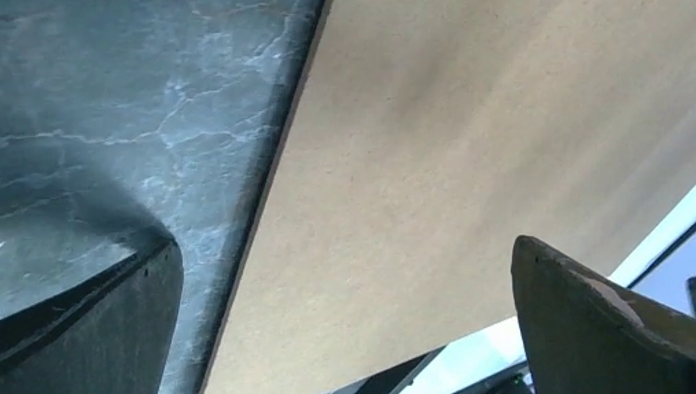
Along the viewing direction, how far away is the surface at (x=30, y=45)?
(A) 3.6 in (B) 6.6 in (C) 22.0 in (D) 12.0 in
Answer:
(A) 3.6 in
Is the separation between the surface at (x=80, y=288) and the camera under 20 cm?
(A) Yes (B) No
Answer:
(A) Yes
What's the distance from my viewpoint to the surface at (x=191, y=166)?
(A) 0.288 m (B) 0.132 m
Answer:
(B) 0.132 m
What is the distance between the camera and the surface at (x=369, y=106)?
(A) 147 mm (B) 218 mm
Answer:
(A) 147 mm
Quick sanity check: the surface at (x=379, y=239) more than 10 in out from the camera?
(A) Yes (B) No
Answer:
(B) No
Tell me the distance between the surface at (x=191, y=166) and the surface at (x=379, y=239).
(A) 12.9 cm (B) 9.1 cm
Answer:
(B) 9.1 cm
